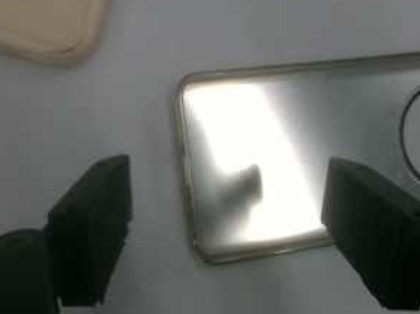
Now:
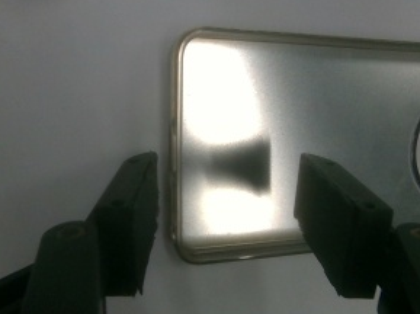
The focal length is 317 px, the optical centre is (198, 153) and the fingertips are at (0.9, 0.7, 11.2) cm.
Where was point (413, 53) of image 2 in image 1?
[379, 64]
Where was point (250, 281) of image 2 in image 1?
[268, 280]
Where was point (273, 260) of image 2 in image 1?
[289, 257]
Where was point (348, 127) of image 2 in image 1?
[334, 133]
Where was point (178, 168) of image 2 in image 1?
[191, 182]
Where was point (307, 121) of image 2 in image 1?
[297, 133]
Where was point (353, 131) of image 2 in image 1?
[340, 136]
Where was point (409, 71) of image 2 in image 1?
[380, 80]
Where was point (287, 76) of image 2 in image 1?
[274, 99]
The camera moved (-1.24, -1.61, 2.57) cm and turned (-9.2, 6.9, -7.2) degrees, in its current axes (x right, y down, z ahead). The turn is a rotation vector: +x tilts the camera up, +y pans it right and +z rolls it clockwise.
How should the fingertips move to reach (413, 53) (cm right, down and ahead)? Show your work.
Match in image 1: (379, 64)
Lens distortion: small
Corrected for the turn = (379, 64) rotated by (9.2, -6.9, 7.2) degrees = (352, 35)
Parallax in x = 352 - 413 = -61 px
Pixels from centre = 352 - 198 = 154 px
Depth = (focal length × move right - pixels from centre × move ahead) / parallax = (317 × (-1.24) - 154 × 2.57) / (-61) = (-393.08 - 395.78) / (-61) = -788.86 / (-61) = 12.9 cm
Right of the camera = (x - centre x) × depth / focal length = (413 - 198) × 12.9 / 317 = 8.7 cm
Down from the camera = (y - centre y) × depth / focal length = (53 - 153) × 12.9 / 317 = -4.1 cm
Offset = (right, down, depth) - fingertips = (8.7, -4.1, 12.9) - (0.9, 0.7, 11.2) = (7.8, -4.8, 1.7) cm
Between the fingers? no
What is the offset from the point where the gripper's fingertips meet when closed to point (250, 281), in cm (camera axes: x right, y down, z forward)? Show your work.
Match in image 1: (268, 280)
Lens distortion: small
Corrected for the turn = (268, 280) rotated by (9.2, -6.9, 7.2) degrees = (214, 227)
Parallax in y = 227 - 281 = -54 px
Pixels from centre = 227 - 153 = 74 px
Depth = (focal length × move down - pixels from centre × move ahead) / parallax = (317 × (-1.61) - 74 × 2.57) / (-54) = (-510.37 - 190.18) / (-54) = -700.55 / (-54) = 13.0 cm
Right of the camera = (x - centre x) × depth / focal length = (250 - 198) × 13.0 / 317 = 2.1 cm
Down from the camera = (y - centre y) × depth / focal length = (281 - 153) × 13.0 / 317 = 5.2 cm
Offset = (right, down, depth) - fingertips = (2.1, 5.2, 13.0) - (0.9, 0.7, 11.2) = (1.2, 4.5, 1.8) cm
Between the fingers? no
